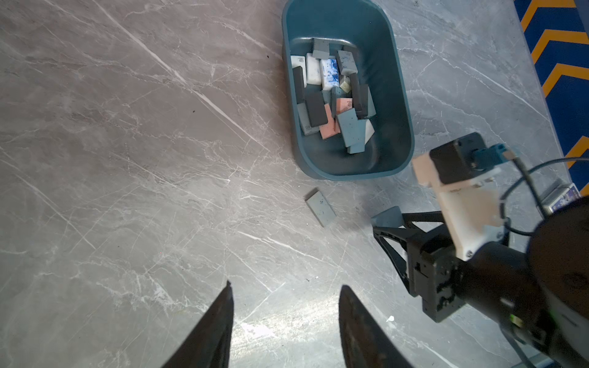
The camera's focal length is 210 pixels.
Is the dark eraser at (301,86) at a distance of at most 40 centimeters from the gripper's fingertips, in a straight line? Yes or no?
yes
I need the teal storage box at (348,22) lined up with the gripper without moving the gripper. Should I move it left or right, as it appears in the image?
left
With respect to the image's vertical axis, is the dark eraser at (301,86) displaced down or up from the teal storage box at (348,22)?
down
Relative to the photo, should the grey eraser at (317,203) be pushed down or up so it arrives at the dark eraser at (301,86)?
up
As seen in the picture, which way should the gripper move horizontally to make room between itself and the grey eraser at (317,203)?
left
